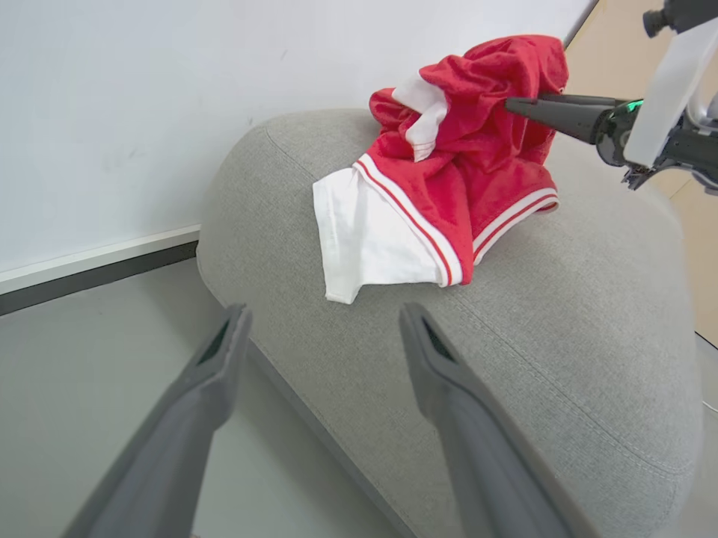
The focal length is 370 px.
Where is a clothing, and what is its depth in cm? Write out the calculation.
Location: (450, 172)
Edge pixels: (312, 189), (549, 149)
Size in pixels = sqrt((549 - 312)**2 + (189 - 149)**2) = 240 px
Real size ~ 23.4 cm
Distance from the camera = focal length * real size / size in pixels = 370 * 23.4 / 240 = 36.1 cm
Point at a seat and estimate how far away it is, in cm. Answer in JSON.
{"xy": [548, 337], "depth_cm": 29.0}
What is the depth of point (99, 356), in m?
0.498
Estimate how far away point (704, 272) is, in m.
1.157
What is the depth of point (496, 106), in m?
0.311
